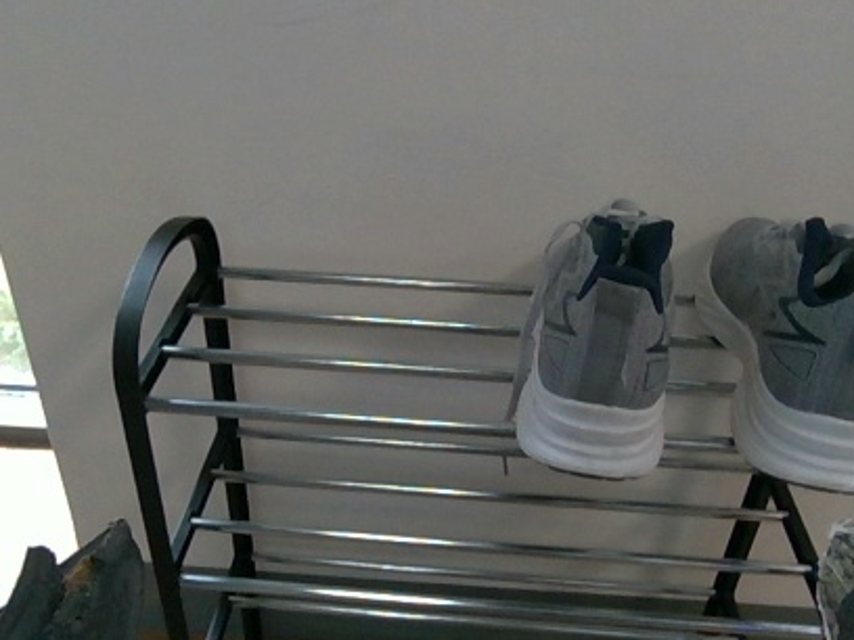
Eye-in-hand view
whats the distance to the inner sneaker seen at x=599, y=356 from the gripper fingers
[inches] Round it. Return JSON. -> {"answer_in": 14}
